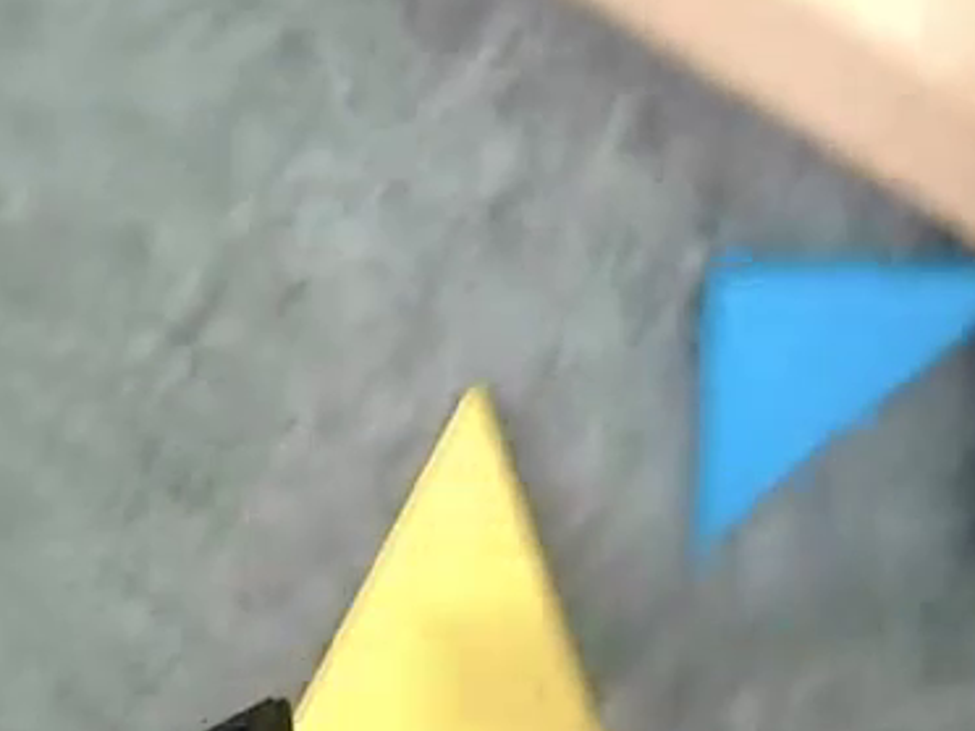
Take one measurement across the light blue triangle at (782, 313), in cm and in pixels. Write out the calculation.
Physical span ≈ 2.5 cm
Opposite edges: (736, 255), (863, 415)
Span in the image = √((863 - 736)² + (415 - 255)²) = 204 px
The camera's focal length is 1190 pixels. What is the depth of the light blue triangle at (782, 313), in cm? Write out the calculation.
Depth = focal length × physical span / span in the image = 1190 × 2.5 / 204 = 14.6 cm
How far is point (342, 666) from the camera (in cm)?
16.7
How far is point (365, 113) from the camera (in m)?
0.138
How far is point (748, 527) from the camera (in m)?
0.161
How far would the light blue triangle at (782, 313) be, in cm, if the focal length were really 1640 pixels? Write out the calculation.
Depth = focal length × physical span / span in the image = 1640 × 2.5 / 204 = 20.1 cm
